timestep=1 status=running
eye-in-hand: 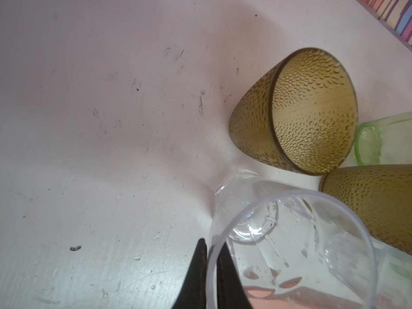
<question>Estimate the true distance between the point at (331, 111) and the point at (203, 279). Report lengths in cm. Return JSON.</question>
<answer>{"value_cm": 13.8}</answer>
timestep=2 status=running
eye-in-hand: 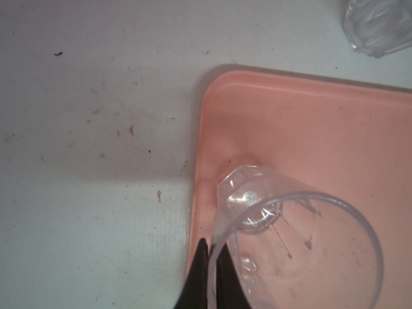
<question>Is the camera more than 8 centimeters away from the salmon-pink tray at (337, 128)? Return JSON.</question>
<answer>{"value": true}</answer>
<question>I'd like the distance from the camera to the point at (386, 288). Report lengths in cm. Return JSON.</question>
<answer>{"value_cm": 18.5}</answer>
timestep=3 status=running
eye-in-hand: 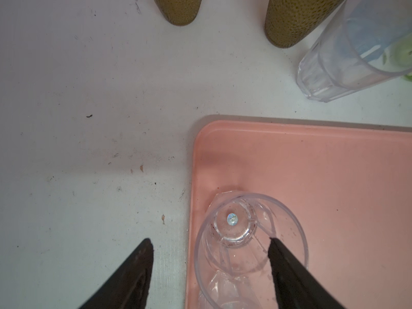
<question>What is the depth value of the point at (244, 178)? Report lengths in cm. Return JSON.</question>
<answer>{"value_cm": 21.6}</answer>
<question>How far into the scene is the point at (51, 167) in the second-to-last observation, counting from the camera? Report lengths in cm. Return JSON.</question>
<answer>{"value_cm": 16.4}</answer>
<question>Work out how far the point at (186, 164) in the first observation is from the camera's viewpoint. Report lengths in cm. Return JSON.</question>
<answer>{"value_cm": 16.0}</answer>
